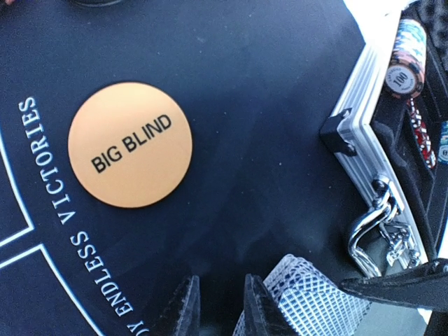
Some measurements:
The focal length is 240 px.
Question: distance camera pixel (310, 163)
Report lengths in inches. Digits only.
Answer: 4.9

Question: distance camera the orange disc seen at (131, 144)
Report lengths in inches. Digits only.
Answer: 3.4

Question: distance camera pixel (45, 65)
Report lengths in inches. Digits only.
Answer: 2.9

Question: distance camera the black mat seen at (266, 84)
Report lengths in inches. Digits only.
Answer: 4.6

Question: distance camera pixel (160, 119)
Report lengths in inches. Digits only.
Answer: 3.6

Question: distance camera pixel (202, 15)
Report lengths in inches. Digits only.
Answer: 4.1

